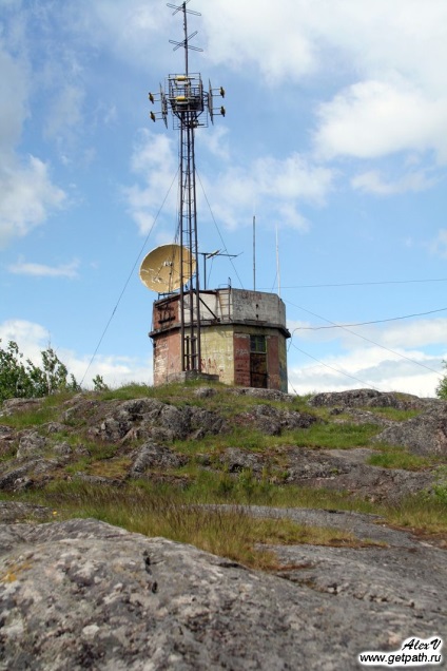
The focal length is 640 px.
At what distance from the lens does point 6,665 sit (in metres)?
4.02

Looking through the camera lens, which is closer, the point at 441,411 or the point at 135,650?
the point at 135,650

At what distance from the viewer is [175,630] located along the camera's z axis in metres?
4.04

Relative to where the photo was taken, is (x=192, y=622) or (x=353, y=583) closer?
(x=192, y=622)

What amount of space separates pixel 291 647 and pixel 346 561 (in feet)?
7.69

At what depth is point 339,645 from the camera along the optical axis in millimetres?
3998

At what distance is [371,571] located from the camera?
584 centimetres

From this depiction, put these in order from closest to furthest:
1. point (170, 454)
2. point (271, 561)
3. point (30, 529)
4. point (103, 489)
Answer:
point (271, 561), point (30, 529), point (103, 489), point (170, 454)

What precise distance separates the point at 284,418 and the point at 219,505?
14297mm

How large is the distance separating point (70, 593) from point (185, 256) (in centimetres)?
3311

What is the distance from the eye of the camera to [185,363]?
34.2 metres

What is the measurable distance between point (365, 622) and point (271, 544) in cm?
288

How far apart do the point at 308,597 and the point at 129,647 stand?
1.45 metres

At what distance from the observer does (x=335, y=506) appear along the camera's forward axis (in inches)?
534

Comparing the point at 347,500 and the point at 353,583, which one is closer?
the point at 353,583

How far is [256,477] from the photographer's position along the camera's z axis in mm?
19297

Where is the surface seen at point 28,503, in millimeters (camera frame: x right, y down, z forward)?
(-3727, 3222, 12336)

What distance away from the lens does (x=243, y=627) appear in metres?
4.14

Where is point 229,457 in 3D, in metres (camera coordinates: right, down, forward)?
(0.19, 3.94, 20.81)

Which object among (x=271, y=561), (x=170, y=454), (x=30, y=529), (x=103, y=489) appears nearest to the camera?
(x=271, y=561)

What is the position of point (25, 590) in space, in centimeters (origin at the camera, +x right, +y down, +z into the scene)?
(-139, 179, 452)

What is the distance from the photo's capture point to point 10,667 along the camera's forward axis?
13.1 feet

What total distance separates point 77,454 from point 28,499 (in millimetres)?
6836
